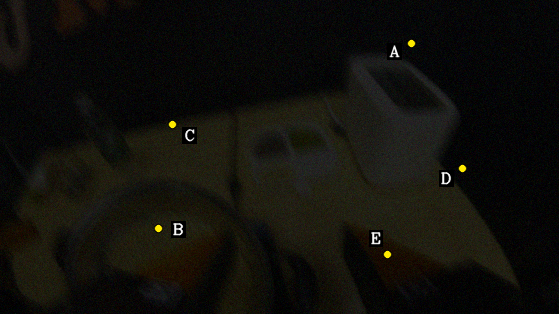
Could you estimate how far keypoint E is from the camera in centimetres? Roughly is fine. 10 cm
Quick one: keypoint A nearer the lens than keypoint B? No
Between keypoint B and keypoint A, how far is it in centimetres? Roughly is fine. 76 cm
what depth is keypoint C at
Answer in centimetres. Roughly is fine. 62 cm
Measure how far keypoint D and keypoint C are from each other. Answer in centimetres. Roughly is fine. 98 cm
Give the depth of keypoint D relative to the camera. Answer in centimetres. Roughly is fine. 67 cm
